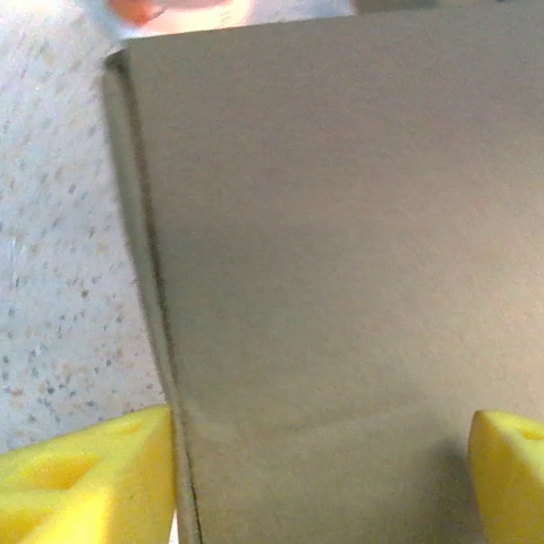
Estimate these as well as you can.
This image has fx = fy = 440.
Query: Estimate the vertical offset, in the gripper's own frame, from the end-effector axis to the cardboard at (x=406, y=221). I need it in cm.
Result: 3.1 cm up
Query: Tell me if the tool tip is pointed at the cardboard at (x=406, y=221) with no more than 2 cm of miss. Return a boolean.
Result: false
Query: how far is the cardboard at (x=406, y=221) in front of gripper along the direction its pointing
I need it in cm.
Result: about 4.3 cm
